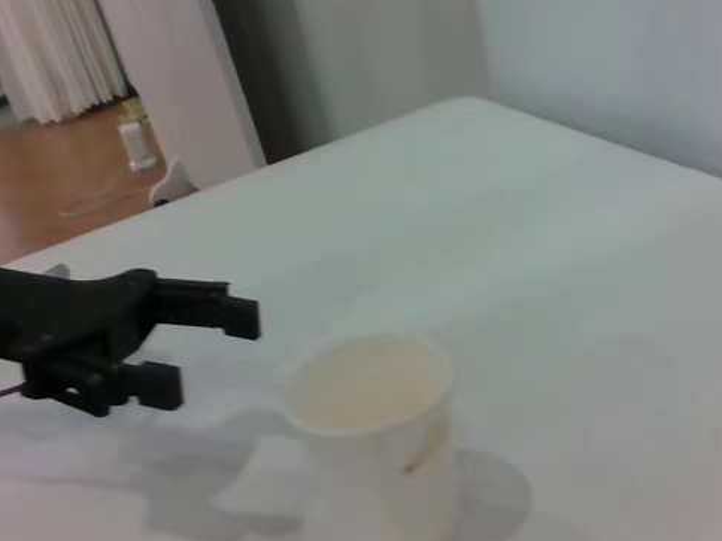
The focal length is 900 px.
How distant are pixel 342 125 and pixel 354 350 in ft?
4.20

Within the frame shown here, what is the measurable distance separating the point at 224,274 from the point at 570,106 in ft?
1.13

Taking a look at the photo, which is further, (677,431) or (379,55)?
(379,55)

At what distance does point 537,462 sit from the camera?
43.6 cm

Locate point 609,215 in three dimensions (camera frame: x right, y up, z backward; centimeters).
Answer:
(17.9, 4.0, -64.2)

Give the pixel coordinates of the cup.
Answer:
(375, 440)

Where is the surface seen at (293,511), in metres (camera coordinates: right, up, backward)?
(-0.033, -0.117, -0.444)

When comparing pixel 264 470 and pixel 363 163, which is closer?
pixel 264 470

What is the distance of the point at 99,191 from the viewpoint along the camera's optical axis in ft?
8.68

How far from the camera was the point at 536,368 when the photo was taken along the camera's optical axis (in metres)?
0.50

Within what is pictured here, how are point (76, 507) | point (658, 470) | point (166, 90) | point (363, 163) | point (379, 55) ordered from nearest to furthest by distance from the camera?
1. point (658, 470)
2. point (76, 507)
3. point (363, 163)
4. point (379, 55)
5. point (166, 90)

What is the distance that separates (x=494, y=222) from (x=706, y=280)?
6.90 inches

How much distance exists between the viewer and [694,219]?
2.007 feet

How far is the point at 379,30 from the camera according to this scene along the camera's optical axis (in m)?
1.36

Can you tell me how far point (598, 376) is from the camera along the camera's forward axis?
0.48 meters

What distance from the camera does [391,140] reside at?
0.87m

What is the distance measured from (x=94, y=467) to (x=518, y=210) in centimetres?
35.0

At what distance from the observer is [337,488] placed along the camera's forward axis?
1.247 ft
